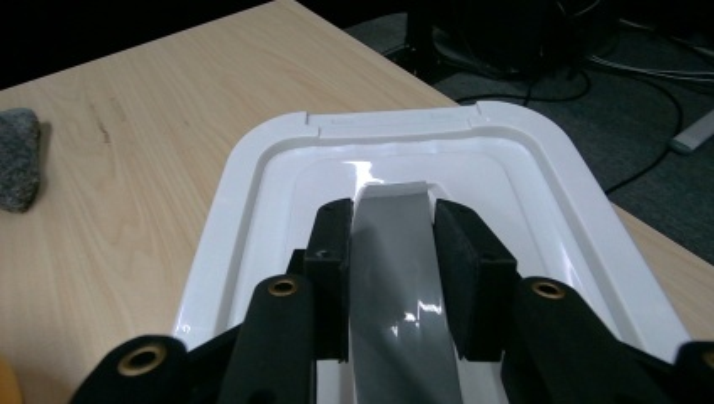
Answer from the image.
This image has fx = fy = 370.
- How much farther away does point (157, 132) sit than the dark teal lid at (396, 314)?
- The camera can't see the dark teal lid from here.
